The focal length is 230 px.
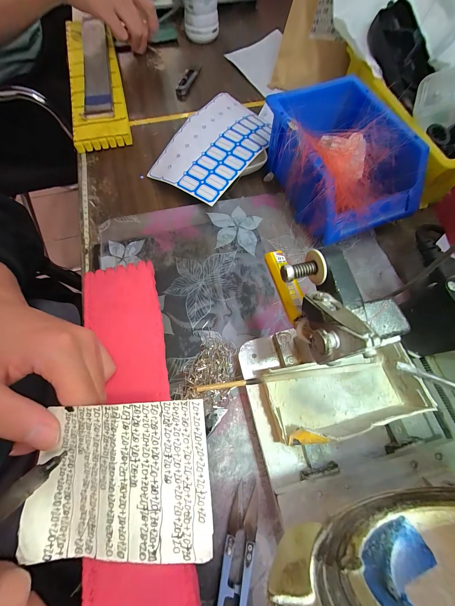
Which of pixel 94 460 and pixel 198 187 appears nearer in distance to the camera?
pixel 94 460

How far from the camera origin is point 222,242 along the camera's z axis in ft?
0.928

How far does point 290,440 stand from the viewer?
0.167 meters

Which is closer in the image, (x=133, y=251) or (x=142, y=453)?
(x=142, y=453)

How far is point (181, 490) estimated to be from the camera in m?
0.116

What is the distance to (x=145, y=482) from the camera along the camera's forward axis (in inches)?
4.69

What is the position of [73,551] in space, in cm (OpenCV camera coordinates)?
(-7.9, 12.8, 11.8)

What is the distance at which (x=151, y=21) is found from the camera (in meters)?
0.403

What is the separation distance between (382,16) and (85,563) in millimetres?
635

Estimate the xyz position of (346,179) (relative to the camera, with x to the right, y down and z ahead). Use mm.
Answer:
(127, -132, 246)

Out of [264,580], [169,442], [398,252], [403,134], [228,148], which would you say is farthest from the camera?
[228,148]

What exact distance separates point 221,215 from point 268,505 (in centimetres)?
30.3

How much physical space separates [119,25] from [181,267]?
465 millimetres

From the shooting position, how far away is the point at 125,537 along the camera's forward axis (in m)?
0.115

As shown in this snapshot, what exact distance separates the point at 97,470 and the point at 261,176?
35.4cm

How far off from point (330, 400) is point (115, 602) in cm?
19.9

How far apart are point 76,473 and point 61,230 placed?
4.247 ft

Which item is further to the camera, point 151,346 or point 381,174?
point 381,174

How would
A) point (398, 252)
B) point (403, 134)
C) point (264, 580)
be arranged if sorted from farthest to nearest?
1. point (398, 252)
2. point (403, 134)
3. point (264, 580)

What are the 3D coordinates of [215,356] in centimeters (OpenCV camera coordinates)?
(-1.2, 5.3, 22.6)

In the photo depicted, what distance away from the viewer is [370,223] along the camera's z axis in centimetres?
25.8

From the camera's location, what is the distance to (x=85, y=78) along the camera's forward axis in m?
0.390

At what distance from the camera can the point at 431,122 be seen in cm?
25.3
